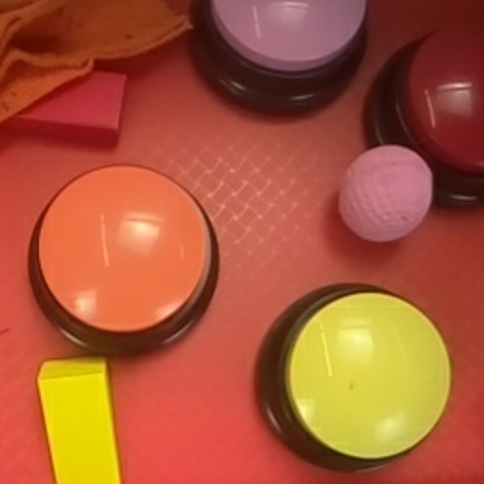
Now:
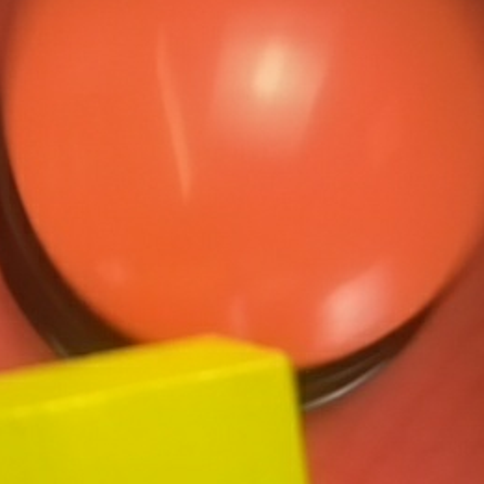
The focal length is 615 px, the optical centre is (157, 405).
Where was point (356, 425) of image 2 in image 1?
[174, 368]
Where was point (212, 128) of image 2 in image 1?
[111, 255]
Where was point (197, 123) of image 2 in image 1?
[106, 253]
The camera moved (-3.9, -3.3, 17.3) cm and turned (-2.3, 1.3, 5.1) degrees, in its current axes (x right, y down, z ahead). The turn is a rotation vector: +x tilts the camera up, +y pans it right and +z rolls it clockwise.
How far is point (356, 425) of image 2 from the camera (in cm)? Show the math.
Match in image 1: (174, 368)
Lens distortion: small
Without the rotation = (174, 368) rotated by (2.3, -1.3, -5.1) degrees = (156, 342)
Parallax in x = 156 - 356 = -200 px
Pixels from centre = 156 - 157 = -1 px
Depth = (focal length × move right - pixels from centre × move ahead) / parallax = (615 × (-3.9) - (-1) × 17.3) / (-200) = (-2398.5 - (-17.3)) / (-200) = -2381.2 / (-200) = 11.9 cm
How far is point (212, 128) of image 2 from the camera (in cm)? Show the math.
Match in image 1: (111, 255)
Lens distortion: small
Without the rotation = (111, 255) rotated by (2.3, -1.3, -5.1) degrees = (82, 234)
Parallax in x = 82 - 212 = -130 px
Pixels from centre = 82 - 157 = -75 px
Depth = (focal length × move right - pixels from centre × move ahead) / parallax = (615 × (-3.9) - (-75) × 17.3) / (-130) = (-2398.5 - (-1297.5)) / (-130) = -1101 / (-130) = 8.5 cm
